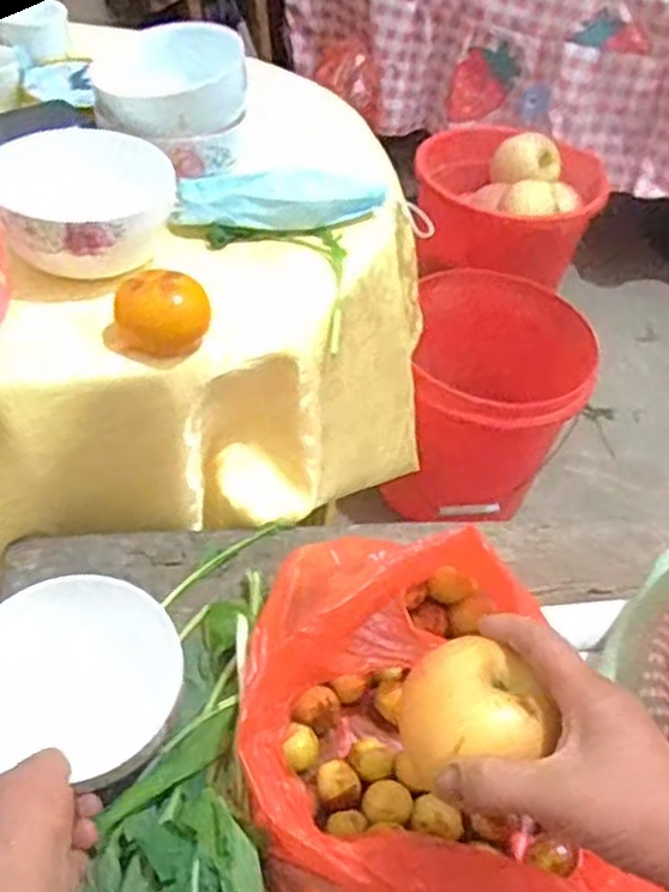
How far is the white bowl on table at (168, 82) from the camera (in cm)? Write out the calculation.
Edge pixels: (90, 82), (247, 82)
Actual span ~ 11.9 cm
Span in the image = 247 - 90 = 157 px
Focal length ~ 810 px
Depth = focal length * actual span / span in the image = 810 * 11.9 / 157 = 61.4 cm
